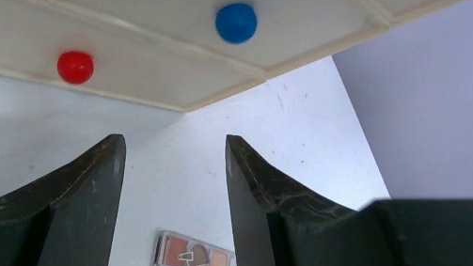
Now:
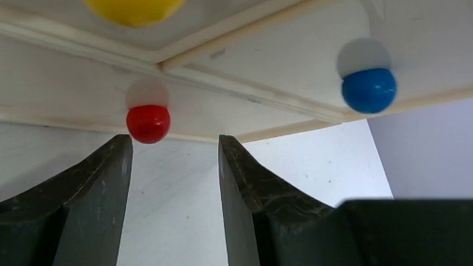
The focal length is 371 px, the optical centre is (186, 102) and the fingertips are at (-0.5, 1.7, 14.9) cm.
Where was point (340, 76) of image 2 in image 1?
[215, 11]
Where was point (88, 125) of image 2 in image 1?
[37, 80]
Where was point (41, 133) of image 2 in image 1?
out of view
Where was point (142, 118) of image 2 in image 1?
[69, 63]
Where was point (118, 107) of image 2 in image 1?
[50, 55]
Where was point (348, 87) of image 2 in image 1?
[221, 22]
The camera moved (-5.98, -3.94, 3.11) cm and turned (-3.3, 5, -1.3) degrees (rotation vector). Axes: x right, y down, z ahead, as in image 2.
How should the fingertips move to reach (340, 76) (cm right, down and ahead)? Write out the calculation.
In image 1: (215, 11)
Lens distortion: small
Corrected for the turn = (215, 11) rotated by (3.3, -5, 1.3) degrees = (185, -11)
Parallax in x = 185 − 340 = -155 px
Pixels from centre = 185 − 186 = -1 px
Depth = (focal length × move right − pixels from centre × move ahead) ÷ parallax = (371 × (-5.98) − (-1) × 3.11) ÷ (-155) = (-2218.58 − (-3.11)) ÷ (-155) = -2215.47 ÷ (-155) = 14.3 cm
Right of the camera = (x − centre x) × depth ÷ focal length = (340 − 186) × 14.3 ÷ 371 = 5.9 cm
Down from the camera = (y − centre y) × depth ÷ focal length = (76 − 102) × 14.3 ÷ 371 = -1.0 cm
Offset = (right, down, depth) − fingertips = (5.9, -1.0, 14.3) − (-0.5, 1.7, 14.9) = (6.4, -2.7, -0.6) cm
If I closed now, would that point be between the fingertips? no
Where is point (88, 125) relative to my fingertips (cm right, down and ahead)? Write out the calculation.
In image 1: (37, 80)
Lens distortion: small
Corrected for the turn = (37, 80) rotated by (3.3, -5, 1.3) degrees = (-2, 53)
Parallax in x = -2 − 88 = -90 px
Pixels from centre = -2 − 186 = -188 px
Depth = (focal length × move right − pixels from centre × move ahead) ÷ parallax = (371 × (-5.98) − (-188) × 3.11) ÷ (-90) = (-2218.58 − (-584.68)) ÷ (-90) = -1633.9 ÷ (-90) = 18.2 cm
Right of the camera = (x − centre x) × depth ÷ focal length = (88 − 186) × 18.2 ÷ 371 = -4.8 cm
Down from the camera = (y − centre y) × depth ÷ focal length = (125 − 102) × 18.2 ÷ 371 = 1.1 cm
Offset = (right, down, depth) − fingertips = (-4.8, 1.1, 18.2) − (-0.5, 1.7, 14.9) = (-4.3, -0.6, 3.3) cm
If I closed now, would that point be between the fingertips? no
